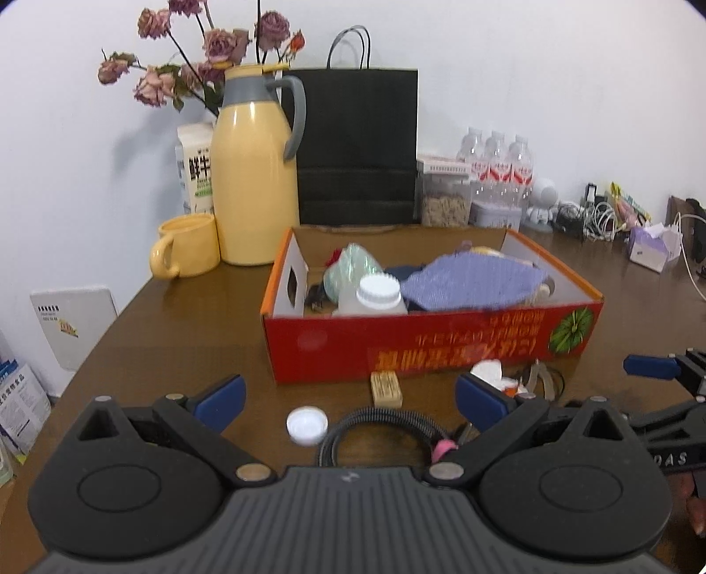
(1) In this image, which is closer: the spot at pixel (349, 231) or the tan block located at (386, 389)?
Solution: the tan block located at (386, 389)
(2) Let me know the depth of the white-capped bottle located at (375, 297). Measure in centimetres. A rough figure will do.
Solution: The depth is 29 centimetres.
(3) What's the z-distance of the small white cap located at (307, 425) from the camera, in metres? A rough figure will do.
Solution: Looks like 0.23 metres.
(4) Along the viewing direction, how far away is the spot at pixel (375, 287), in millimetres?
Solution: Depth: 294 millimetres.
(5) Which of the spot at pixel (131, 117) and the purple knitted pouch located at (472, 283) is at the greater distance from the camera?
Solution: The spot at pixel (131, 117) is the more distant one.
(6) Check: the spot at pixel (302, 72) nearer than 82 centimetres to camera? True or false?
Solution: True.
